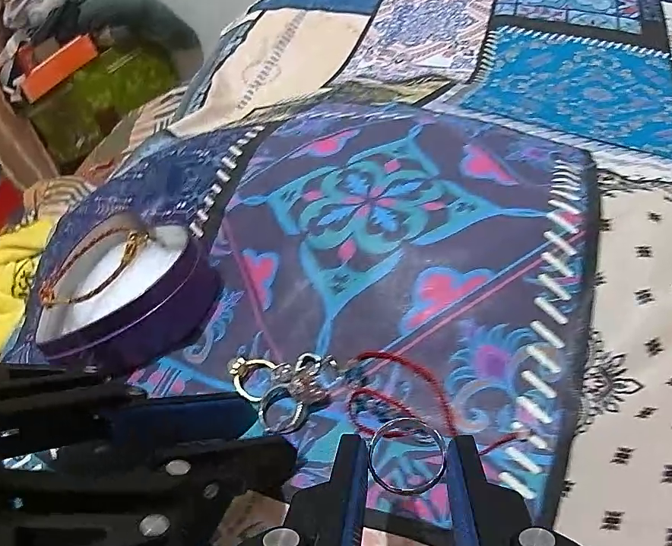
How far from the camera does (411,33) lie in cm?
56.4

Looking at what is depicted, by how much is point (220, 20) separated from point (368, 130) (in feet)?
5.194

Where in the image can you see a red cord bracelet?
(436, 385)

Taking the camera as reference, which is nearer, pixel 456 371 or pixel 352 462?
pixel 352 462

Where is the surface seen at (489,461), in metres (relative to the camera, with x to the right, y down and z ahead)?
(0.054, 0.066, 0.150)

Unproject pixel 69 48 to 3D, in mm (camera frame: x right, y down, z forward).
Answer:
(-910, -775, 1265)

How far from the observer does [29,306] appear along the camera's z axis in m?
0.325

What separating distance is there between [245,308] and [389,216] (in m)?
0.081

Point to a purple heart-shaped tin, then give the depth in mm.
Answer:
(147, 311), 208 mm

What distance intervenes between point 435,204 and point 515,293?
0.061m

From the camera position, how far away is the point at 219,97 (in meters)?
0.558

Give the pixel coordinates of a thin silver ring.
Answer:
[405,456]

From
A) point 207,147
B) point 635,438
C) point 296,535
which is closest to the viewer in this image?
point 296,535

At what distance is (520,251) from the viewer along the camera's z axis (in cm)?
18.5

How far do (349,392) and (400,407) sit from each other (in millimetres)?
22

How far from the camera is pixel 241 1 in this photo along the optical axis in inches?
57.01

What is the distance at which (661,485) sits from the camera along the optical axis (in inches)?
3.91

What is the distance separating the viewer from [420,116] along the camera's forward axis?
29.2 cm

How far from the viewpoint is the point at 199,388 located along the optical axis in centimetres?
20.1

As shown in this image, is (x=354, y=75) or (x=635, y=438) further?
(x=354, y=75)
